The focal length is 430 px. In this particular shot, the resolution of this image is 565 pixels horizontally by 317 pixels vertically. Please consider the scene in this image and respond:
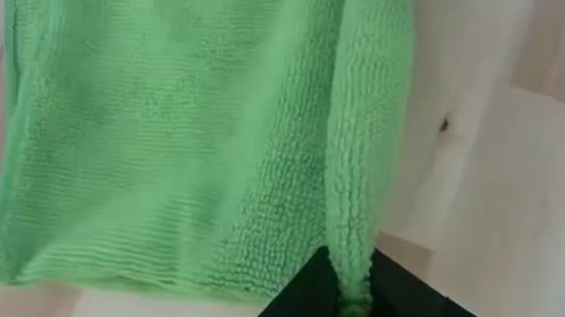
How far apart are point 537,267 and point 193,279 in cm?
13.2

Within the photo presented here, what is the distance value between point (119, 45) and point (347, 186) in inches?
5.21

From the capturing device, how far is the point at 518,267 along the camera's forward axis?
161 mm

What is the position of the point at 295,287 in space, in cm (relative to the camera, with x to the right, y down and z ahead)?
(0.3, 2.4, 7.9)

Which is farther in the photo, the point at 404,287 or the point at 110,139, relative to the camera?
the point at 110,139

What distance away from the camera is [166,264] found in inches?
6.08

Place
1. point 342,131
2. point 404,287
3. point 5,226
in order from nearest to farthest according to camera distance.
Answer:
point 404,287 < point 342,131 < point 5,226

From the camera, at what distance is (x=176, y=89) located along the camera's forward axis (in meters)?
0.180

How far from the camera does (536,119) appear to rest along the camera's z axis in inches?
6.55

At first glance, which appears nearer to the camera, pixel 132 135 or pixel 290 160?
pixel 290 160

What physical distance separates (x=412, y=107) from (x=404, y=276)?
0.348ft

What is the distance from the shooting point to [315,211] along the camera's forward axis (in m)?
0.143

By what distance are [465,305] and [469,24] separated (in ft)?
0.373

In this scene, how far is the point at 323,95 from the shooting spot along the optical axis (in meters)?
0.150

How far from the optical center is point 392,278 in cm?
8.2

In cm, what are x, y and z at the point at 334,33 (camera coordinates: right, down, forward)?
(1.8, -4.4, 15.4)

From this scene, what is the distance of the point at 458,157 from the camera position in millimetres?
169
